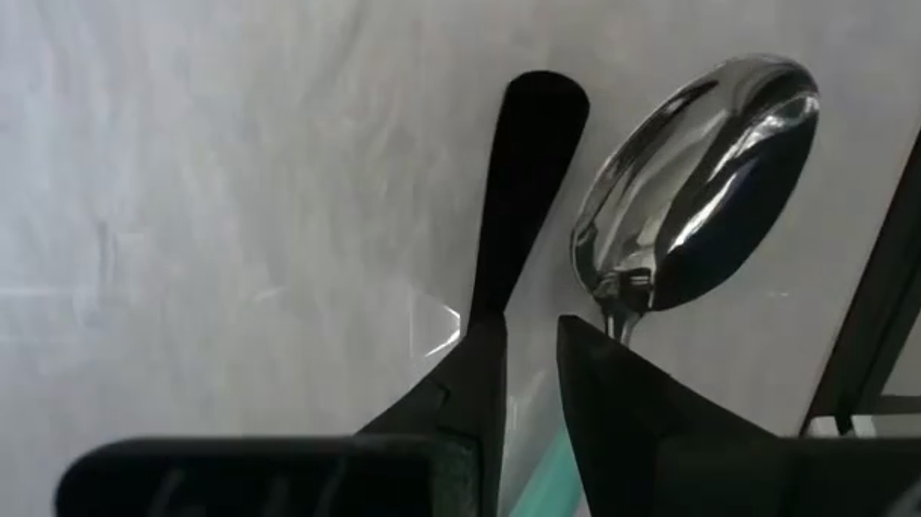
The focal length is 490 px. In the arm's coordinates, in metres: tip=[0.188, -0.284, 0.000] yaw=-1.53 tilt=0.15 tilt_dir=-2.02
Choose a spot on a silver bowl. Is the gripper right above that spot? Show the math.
Silver bowl: at (699, 177)
Spot straight below the gripper: (531, 330)
Error right in the image ≈ 0.028 m
Error up in the image ≈ 0.038 m
Image right, in the arm's axes = (cos(yaw), sin(yaw)) = (cos(-1.53), sin(-1.53)) = (0.041, -0.999)
Image up, in the arm's axes = (-sin(yaw), cos(yaw)) = (0.999, 0.041)
Move = error right × image right + error up × image up = 0.028 × (0.041, -0.999) + 0.038 × (0.999, 0.041) = (0.039, -0.026) m
Goal = tip + move = (0.188, -0.284) + (0.039, -0.026) = (0.227, -0.310) m
Distance to move = √(0.039² + (-0.026)²) = 0.047 m
Lined up (within 0.02 m)? 0.047 ≥ 0.02, so no
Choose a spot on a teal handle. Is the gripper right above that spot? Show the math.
Teal handle: at (533, 479)
Spot straight below the gripper: (531, 330)
Error right in the image ≈ 0.002 m
Error up in the image ≈ -0.051 m
Image right, in the arm's axes = (cos(yaw), sin(yaw)) = (cos(-1.53), sin(-1.53)) = (0.041, -0.999)
Image up, in the arm's axes = (-sin(yaw), cos(yaw)) = (0.999, 0.041)
Move = error right × image right + error up × image up = 0.002 × (0.041, -0.999) + (-0.051) × (0.999, 0.041) = (-0.051, -0.004) m
Goal = tip + move = (0.188, -0.284) + (-0.051, -0.004) = (0.137, -0.288) m
Distance to move = √((-0.051)² + (-0.004)²) = 0.051 m
Lined up (within 0.02 m)? 0.051 ≥ 0.02, so no
